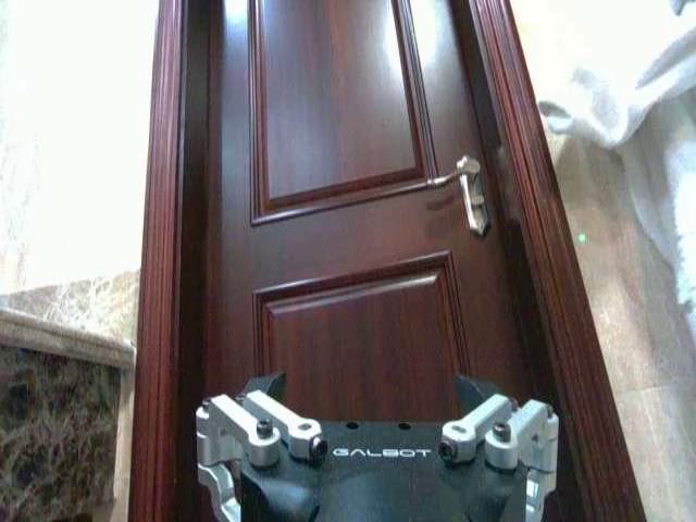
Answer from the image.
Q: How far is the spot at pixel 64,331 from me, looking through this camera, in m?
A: Roughly 0.513 m.
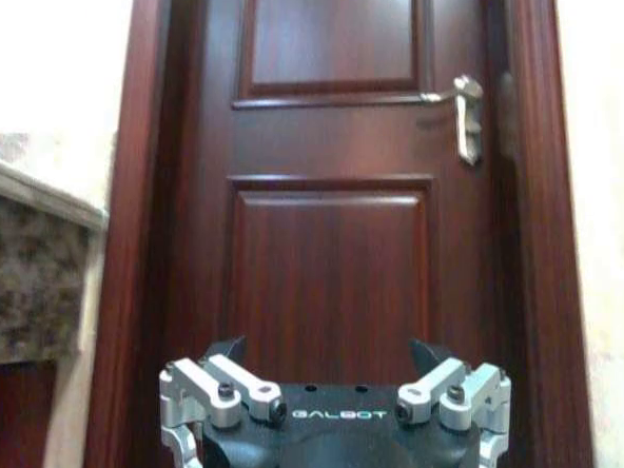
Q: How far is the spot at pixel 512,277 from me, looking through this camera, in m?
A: Roughly 0.596 m.
